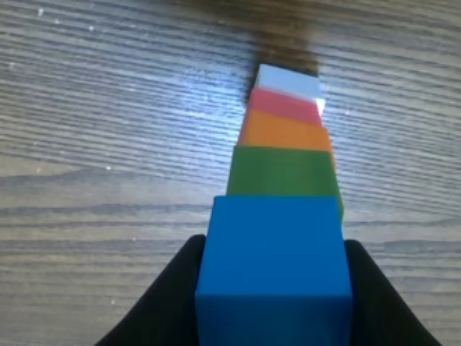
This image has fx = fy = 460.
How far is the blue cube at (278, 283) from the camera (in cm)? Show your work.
Physical size ≈ 2.7 cm
Edges: (198, 283), (350, 283)
Size in the image = 350 - 198 = 152 px
Distance from the camera = focal length * physical size / size in the image = 460 * 2.7 / 152 = 8.2 cm
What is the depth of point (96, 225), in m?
0.224
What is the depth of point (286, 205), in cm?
9.8
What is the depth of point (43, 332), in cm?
25.4
